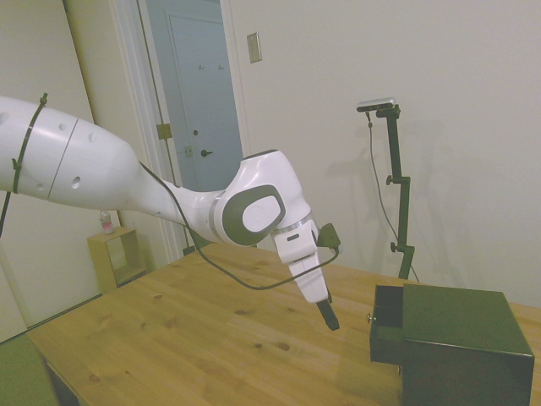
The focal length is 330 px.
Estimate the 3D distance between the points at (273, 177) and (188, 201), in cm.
15.8
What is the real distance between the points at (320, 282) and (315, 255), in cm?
4.3
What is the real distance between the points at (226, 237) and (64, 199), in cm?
21.9
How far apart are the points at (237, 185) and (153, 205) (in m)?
0.141
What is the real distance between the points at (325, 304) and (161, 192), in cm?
34.3
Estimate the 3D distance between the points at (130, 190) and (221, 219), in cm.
13.4
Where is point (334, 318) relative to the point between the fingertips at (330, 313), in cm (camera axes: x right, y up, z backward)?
-0.4, 0.9, 5.6
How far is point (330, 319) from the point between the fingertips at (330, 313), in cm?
5.7
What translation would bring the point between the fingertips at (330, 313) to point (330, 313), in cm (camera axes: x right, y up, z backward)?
-1.1, 2.0, 6.1
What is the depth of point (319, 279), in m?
0.533
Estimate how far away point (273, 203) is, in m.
0.527
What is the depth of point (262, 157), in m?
0.544
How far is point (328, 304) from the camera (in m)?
0.591
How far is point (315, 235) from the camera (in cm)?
57.6
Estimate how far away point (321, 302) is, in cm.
58.8
